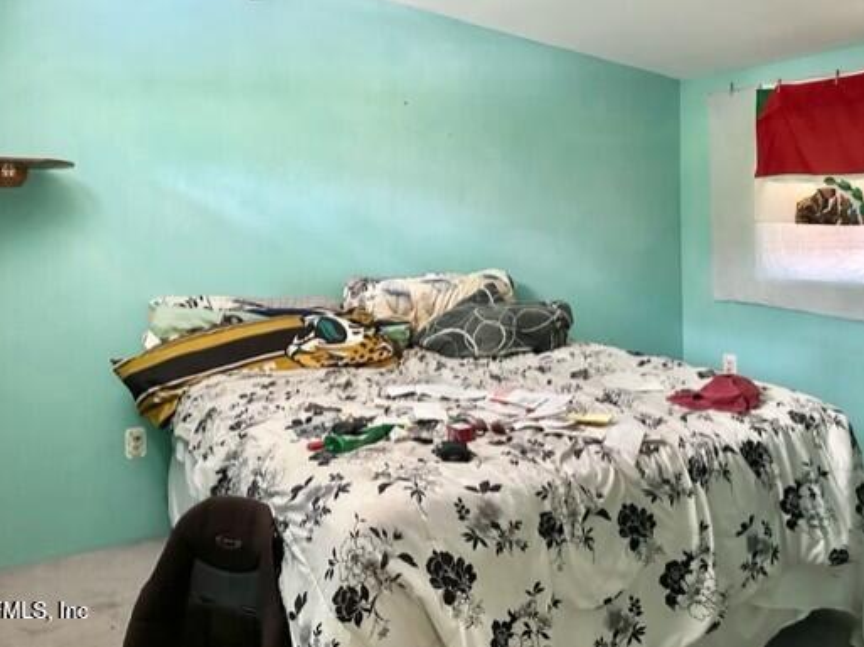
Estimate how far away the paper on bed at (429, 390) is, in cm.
249.8
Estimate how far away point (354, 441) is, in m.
1.911
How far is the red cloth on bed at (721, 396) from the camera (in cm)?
230.0
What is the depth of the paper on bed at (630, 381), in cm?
260.2
